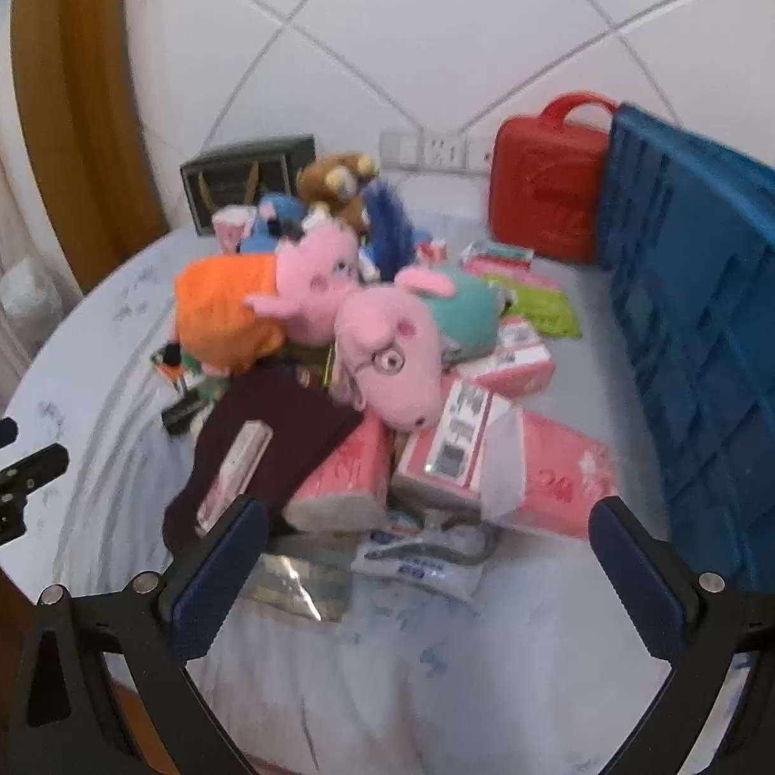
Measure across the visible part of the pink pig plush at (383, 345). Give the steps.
Real size ≈ 8.7 cm
Edge pixels: (335, 340), (441, 352)
Apparent size = √((441 - 335)² + (352 - 340)²) = 107 px
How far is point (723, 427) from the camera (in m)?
0.194
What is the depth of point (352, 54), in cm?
51.3
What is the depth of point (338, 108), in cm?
60.0
